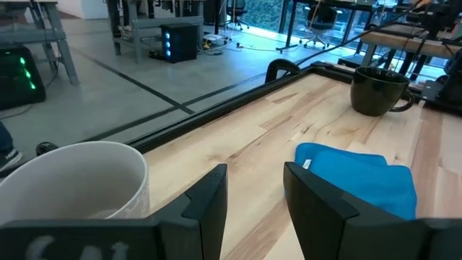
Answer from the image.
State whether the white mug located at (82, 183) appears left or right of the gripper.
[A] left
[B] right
[A] left
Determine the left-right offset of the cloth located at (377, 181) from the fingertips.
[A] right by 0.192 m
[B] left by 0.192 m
[A] right by 0.192 m
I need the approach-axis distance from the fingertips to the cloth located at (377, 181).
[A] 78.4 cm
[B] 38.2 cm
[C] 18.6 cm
[C] 18.6 cm
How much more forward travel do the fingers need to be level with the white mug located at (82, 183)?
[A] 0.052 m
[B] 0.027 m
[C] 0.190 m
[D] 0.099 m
[D] 0.099 m
